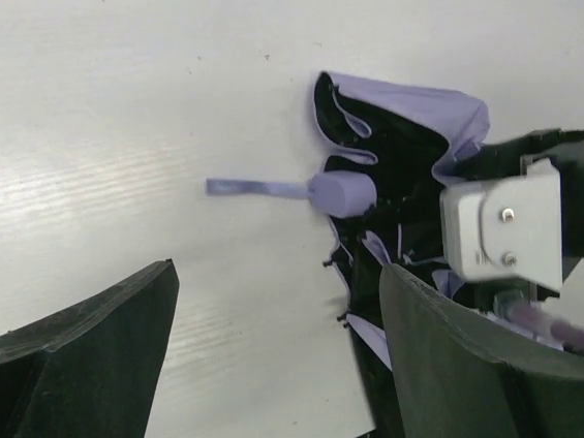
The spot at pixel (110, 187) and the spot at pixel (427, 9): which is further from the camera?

spot at pixel (427, 9)

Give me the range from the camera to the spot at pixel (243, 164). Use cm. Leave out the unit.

32

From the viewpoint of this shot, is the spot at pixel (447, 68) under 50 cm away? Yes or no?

Yes.

